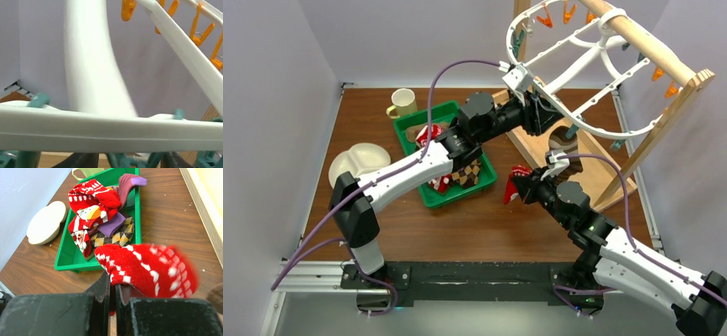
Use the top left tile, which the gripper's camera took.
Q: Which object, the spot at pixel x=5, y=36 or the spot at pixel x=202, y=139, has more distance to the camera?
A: The spot at pixel x=5, y=36
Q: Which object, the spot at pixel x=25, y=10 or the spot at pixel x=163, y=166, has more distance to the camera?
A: The spot at pixel x=25, y=10
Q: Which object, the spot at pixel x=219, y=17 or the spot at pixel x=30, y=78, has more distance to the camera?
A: The spot at pixel x=30, y=78
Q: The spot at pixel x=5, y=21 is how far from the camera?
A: Around 690 millimetres
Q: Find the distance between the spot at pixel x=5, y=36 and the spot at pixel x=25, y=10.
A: Around 91 millimetres
